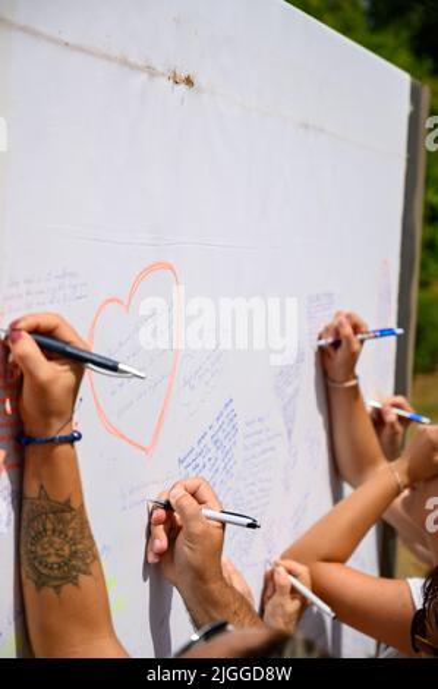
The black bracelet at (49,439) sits 148.1 cm from the camera.
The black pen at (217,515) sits 168.0 cm from the camera.
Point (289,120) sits 205.4 cm from the camera.
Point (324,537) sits 207.5 cm from the camera.
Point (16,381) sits 146.5 cm from the camera.
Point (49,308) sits 150.1 cm from the camera.
